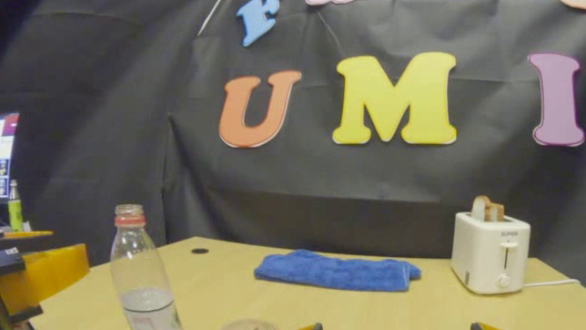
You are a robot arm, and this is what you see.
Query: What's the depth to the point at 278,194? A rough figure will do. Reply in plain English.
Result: The z-distance from the camera to the point at 278,194 is 0.88 metres.
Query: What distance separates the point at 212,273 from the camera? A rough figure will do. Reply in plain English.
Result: Looking through the camera, the point at 212,273 is about 0.65 metres away.
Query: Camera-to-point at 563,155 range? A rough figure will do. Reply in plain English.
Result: The point at 563,155 has a depth from the camera of 0.53 metres.
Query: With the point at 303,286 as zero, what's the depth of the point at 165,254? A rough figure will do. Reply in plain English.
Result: The depth offset of the point at 165,254 relative to the point at 303,286 is 0.22 metres.
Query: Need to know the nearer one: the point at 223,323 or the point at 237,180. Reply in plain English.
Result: Out of the point at 223,323 and the point at 237,180, closest to the camera is the point at 223,323.
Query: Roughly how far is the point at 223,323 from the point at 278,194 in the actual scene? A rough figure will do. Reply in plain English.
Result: A string stretched from the point at 223,323 to the point at 278,194 would measure 0.52 metres.
